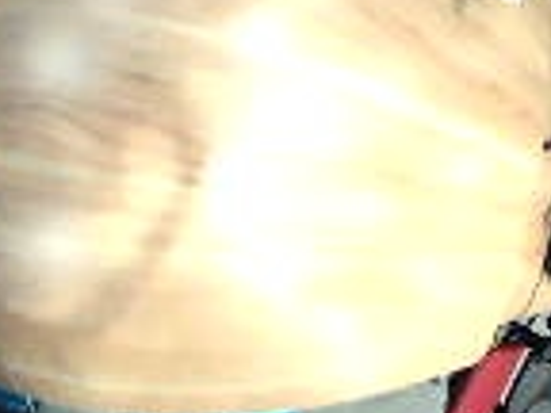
The wooden table at (239,108) lies at roughly 7.7 inches from the camera.
Comparing the surface at (480,59) and the surface at (174,28), the more distant object is the surface at (480,59).
Weighing the surface at (449,239) against the surface at (120,196) for camera distance, the nearer is the surface at (120,196).
From where the picture was taken, the surface at (166,216) is about 7.8 inches away.
From where the picture was taken, the surface at (132,372) is about 8.4 inches away.
